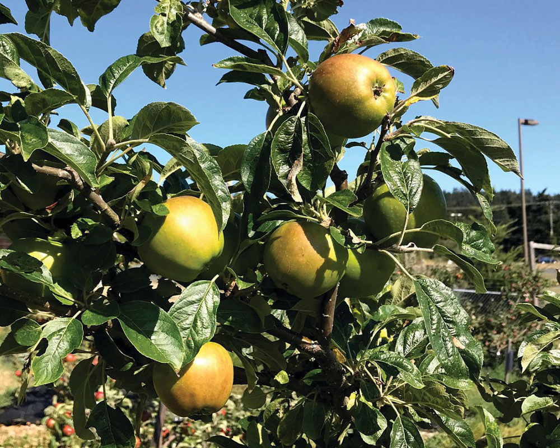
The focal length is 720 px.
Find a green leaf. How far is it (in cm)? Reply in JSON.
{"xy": [448, 329], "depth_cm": 63.8}
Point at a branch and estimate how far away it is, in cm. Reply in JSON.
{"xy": [226, 39], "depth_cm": 72.8}
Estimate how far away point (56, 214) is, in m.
0.686
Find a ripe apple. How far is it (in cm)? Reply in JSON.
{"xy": [351, 94], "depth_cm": 61.8}
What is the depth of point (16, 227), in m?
0.694
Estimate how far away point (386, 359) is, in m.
0.728
